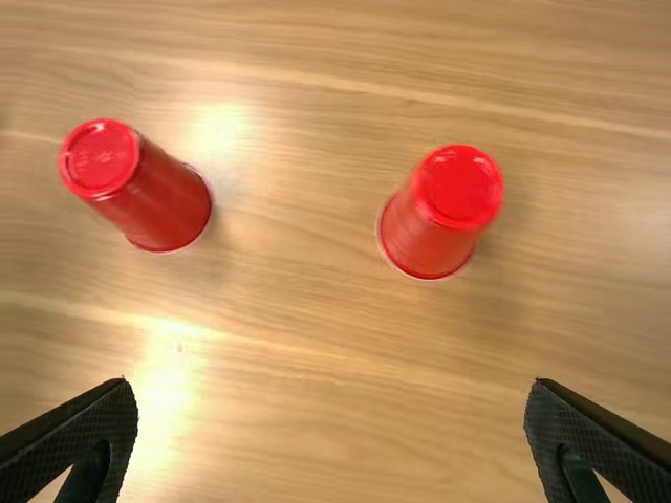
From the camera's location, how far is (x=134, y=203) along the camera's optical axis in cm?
30.9

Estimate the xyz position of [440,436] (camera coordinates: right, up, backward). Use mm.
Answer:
(97, -158, -349)

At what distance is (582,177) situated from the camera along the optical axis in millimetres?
391

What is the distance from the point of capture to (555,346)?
1.183 feet

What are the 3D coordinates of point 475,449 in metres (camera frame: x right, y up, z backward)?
(0.126, -0.168, -0.346)

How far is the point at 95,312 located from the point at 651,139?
1.853 feet

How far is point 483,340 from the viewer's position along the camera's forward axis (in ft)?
1.195

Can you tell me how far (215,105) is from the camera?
0.423m

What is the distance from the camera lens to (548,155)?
39.7cm

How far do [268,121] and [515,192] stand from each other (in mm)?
254

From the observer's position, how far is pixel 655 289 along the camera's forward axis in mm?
367

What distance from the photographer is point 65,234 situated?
0.402 meters

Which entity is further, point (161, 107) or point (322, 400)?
point (161, 107)

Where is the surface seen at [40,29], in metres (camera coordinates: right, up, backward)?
(-0.323, 0.251, -0.452)

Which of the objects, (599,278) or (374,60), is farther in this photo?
(374,60)

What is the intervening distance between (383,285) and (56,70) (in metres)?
0.423

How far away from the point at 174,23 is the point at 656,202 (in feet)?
1.735

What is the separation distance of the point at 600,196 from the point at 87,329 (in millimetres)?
504

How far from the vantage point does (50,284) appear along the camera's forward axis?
15.42 inches

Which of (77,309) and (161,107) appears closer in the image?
(77,309)

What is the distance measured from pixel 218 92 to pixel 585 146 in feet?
1.231
